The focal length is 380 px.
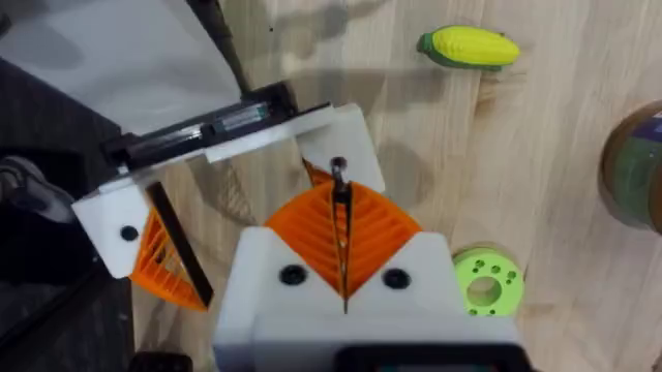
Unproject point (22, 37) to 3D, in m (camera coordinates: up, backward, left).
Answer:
(0.043, -0.113, 0.094)

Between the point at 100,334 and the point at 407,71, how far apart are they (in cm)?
157.9

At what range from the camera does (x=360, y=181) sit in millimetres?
221

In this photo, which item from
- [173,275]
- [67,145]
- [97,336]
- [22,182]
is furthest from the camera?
[97,336]

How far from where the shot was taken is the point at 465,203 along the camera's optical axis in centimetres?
40.8

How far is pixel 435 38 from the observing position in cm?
33.8

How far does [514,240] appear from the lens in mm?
419

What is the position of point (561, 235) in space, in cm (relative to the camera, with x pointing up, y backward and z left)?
(-6.0, -41.7, -24.8)

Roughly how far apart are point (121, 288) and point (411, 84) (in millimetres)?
1415

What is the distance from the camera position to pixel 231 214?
41.2 centimetres

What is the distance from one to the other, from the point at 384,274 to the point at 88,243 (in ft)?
4.788

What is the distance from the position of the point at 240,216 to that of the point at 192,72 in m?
0.273

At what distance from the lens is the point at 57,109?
1209 mm

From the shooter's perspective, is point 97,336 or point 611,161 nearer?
point 611,161

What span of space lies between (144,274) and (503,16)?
0.374 m

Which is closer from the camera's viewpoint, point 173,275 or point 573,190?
point 173,275

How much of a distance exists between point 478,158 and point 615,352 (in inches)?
12.02

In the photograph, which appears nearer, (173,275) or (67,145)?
(173,275)

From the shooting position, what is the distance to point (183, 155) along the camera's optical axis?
0.210 m

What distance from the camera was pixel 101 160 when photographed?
1254 mm

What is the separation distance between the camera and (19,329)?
9.96 inches

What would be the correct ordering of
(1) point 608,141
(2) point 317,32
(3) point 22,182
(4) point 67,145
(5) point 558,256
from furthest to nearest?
1. (4) point 67,145
2. (3) point 22,182
3. (5) point 558,256
4. (1) point 608,141
5. (2) point 317,32

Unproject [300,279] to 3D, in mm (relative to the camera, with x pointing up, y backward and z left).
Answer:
(-36, -139, 13)
